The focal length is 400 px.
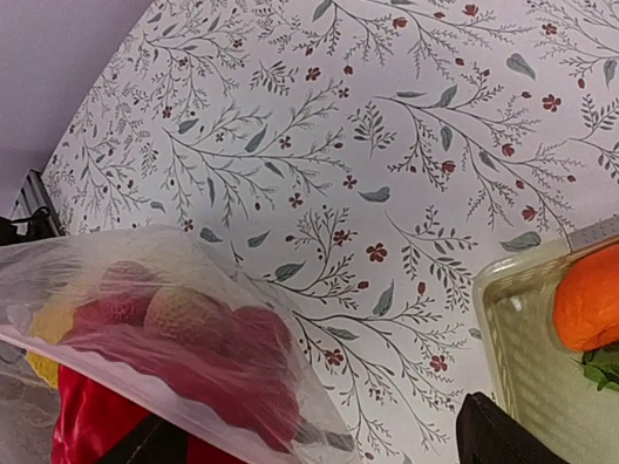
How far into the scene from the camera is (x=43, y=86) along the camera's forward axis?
0.56 metres

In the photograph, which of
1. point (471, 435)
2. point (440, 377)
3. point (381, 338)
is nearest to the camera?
point (471, 435)

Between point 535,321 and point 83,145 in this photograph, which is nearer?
point 535,321

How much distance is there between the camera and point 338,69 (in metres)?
0.38

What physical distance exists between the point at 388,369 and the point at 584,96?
285mm

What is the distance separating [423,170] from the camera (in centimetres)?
32.5

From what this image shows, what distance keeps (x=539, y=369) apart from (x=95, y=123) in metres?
0.65

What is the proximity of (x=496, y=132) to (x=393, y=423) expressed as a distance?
255 mm

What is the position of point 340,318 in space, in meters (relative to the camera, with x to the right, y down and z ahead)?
(0.026, 0.073, 0.333)

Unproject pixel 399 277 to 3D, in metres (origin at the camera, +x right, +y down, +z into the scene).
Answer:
(0.073, 0.037, 0.318)

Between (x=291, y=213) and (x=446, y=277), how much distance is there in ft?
0.50

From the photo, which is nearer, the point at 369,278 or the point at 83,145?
the point at 369,278

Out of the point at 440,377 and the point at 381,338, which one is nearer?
the point at 440,377

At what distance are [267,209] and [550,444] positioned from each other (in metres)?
0.33

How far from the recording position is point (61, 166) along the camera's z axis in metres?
0.58

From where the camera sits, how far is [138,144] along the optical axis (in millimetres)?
492

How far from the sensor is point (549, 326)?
258 millimetres

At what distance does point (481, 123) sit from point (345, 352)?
8.86 inches

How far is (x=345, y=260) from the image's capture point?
0.34m

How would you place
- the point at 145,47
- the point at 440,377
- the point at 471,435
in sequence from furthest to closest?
the point at 145,47, the point at 440,377, the point at 471,435

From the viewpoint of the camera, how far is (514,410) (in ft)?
0.84

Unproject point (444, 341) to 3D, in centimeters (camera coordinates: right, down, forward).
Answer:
(10.5, 8.6, 29.3)

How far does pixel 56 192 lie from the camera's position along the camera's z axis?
0.57 meters
